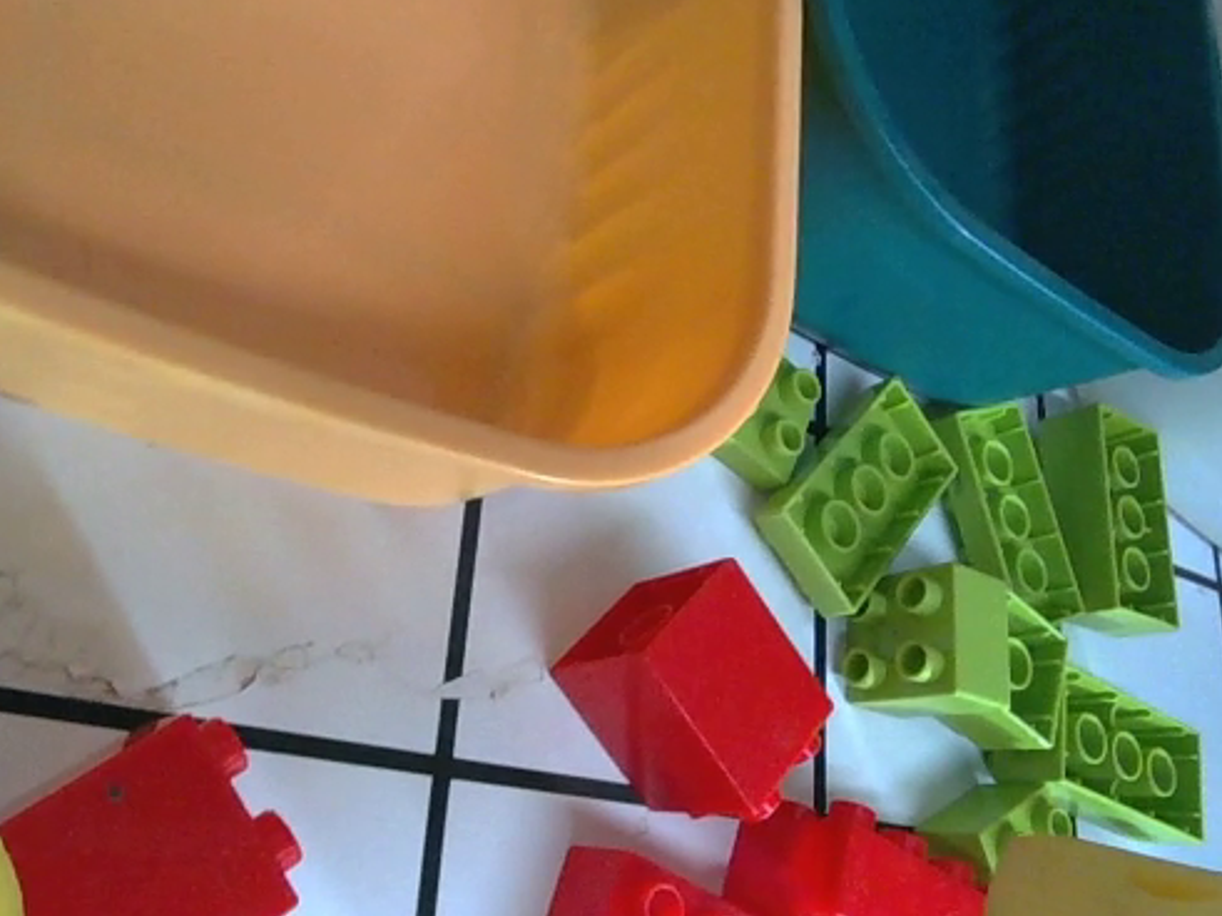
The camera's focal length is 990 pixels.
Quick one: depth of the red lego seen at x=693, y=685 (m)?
0.182 m

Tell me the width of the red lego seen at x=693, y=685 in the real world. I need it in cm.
4.3 cm

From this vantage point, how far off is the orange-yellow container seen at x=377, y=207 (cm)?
20.4 cm

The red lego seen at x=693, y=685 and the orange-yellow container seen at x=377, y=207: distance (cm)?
11.5 cm

